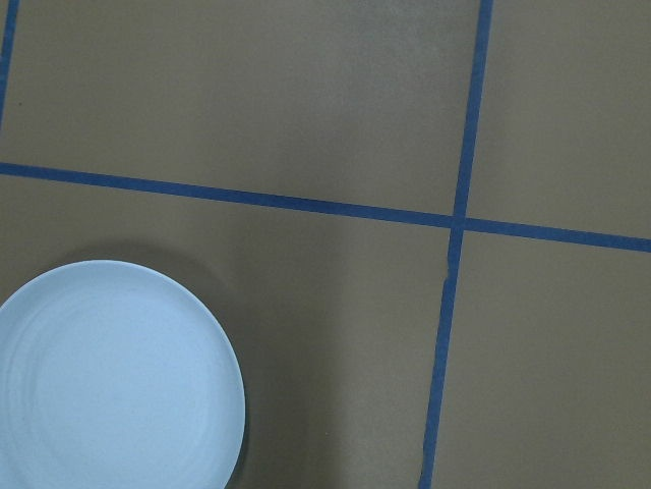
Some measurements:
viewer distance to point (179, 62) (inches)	16
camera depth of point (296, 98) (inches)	15
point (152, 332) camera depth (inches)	16
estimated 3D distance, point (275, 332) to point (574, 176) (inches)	11
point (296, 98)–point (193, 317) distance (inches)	8
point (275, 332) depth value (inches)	15
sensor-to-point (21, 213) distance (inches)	16
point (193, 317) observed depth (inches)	15
